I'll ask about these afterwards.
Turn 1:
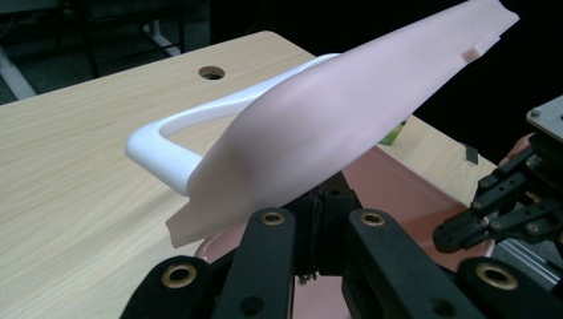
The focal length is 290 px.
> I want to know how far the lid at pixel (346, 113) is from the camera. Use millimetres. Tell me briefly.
Depth: 78 millimeters.
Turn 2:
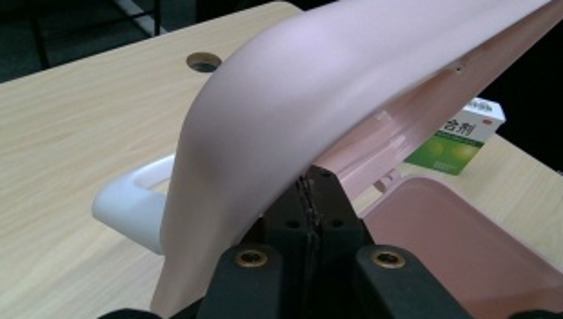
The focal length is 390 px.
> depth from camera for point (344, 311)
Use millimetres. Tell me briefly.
Maybe 83 millimeters.
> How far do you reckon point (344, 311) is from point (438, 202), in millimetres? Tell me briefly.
Roughly 229 millimeters.
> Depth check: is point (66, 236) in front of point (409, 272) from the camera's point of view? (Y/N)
N.
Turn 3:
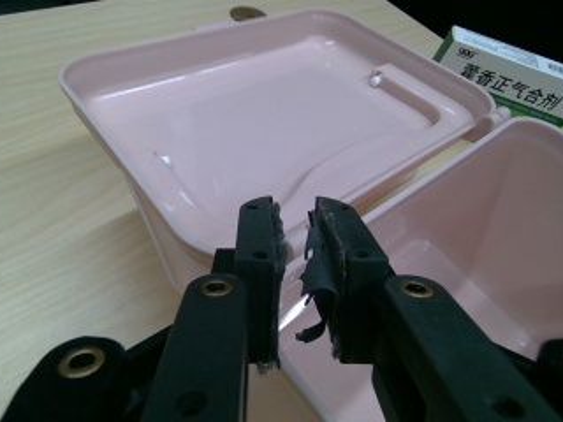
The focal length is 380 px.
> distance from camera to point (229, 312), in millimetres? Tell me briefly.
Estimated at 65 millimeters.
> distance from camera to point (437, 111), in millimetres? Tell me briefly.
That's 248 millimeters.
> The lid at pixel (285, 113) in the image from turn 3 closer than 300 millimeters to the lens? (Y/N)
Y.
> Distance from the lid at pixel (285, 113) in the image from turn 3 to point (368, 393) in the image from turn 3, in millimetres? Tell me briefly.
Best guess: 179 millimeters.
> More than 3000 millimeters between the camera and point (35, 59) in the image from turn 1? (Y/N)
N.
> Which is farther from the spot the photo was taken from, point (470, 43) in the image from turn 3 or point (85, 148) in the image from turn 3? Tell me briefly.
Point (470, 43) in the image from turn 3, I'd say.
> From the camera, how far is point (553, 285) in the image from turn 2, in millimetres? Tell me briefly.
Close to 258 millimeters.
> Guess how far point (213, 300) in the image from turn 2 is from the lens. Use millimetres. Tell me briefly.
About 61 millimeters from the camera.
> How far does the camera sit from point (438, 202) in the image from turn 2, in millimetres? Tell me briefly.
It's roughly 289 millimeters from the lens.
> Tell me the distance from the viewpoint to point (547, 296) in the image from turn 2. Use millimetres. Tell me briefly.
Approximately 263 millimeters.
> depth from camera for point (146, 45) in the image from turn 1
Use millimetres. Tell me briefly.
The camera is 1725 millimeters from point (146, 45) in the image from turn 1.
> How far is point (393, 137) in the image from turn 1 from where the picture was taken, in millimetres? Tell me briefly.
Close to 496 millimeters.
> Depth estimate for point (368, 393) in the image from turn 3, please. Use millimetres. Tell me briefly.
Looks like 235 millimeters.
